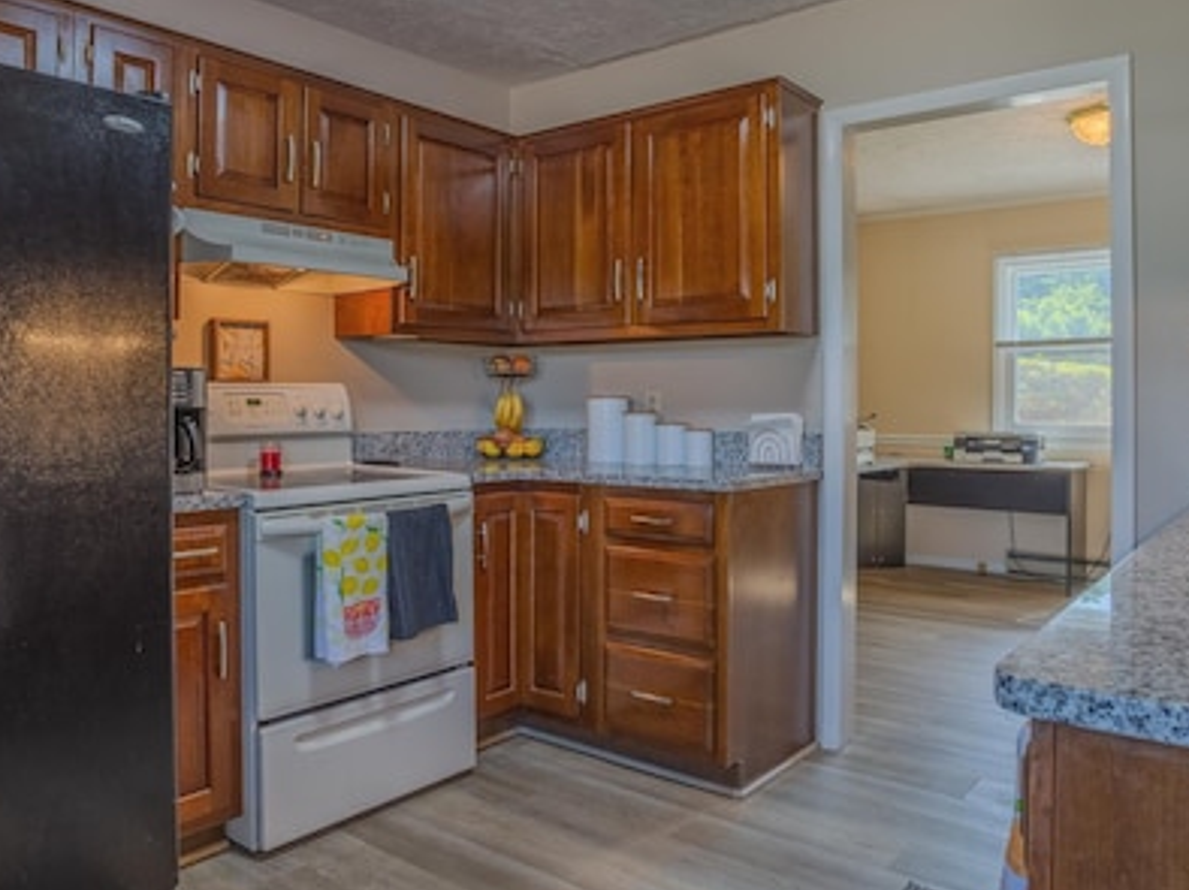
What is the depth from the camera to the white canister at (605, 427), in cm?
366.8
